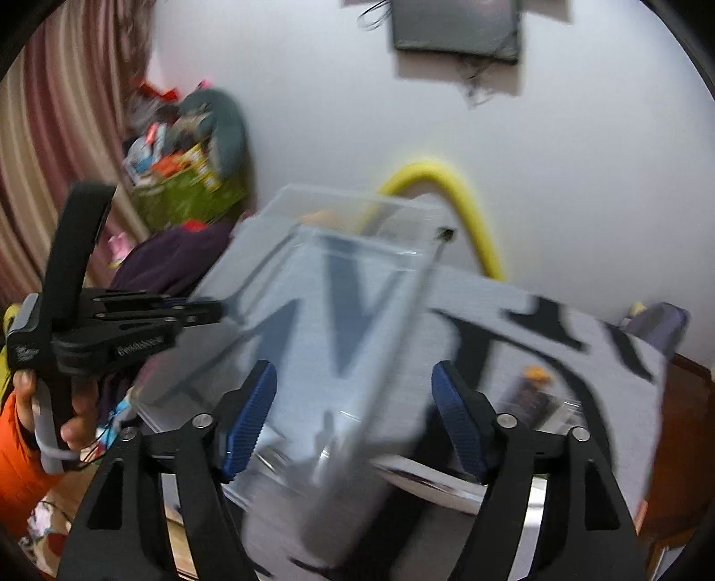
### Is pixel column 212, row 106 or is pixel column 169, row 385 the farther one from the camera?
Pixel column 212, row 106

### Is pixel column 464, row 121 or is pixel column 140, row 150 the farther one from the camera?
Pixel column 140, row 150

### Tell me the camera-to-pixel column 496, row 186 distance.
Approx. 32.7 in

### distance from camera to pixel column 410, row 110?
Approx. 30.9 in

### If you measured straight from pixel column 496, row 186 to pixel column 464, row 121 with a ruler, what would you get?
Approx. 10.0 in

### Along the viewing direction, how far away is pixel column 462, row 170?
Approx. 33.6 in

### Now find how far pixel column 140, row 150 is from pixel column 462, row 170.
Approx. 63.9 in

